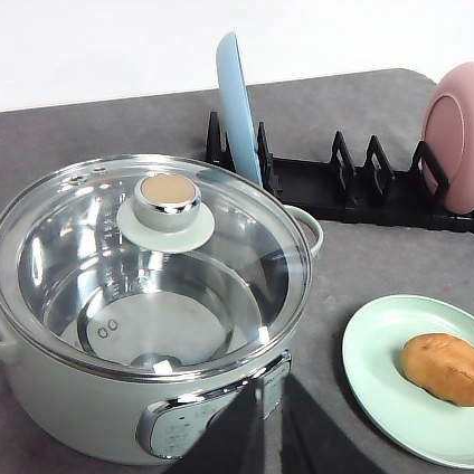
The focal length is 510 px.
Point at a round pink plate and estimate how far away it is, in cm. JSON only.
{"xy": [463, 134], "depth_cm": 64.2}
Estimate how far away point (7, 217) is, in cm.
38.9
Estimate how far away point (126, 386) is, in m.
0.316
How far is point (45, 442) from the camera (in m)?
0.414
